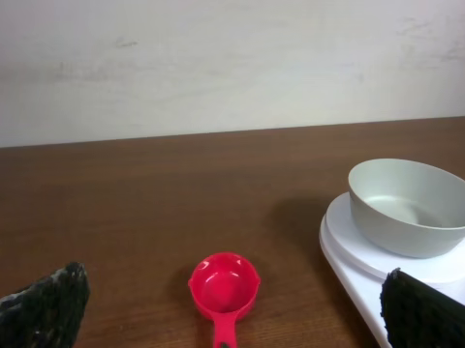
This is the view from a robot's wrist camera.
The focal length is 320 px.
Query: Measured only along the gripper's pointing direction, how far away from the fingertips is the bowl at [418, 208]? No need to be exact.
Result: 9 in
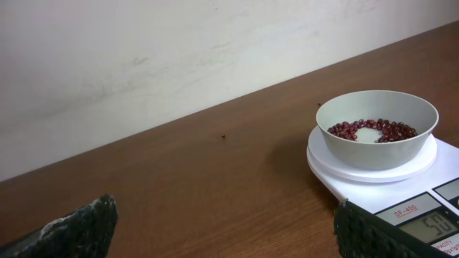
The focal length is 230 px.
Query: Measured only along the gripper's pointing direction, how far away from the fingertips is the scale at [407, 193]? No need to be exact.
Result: 5 in
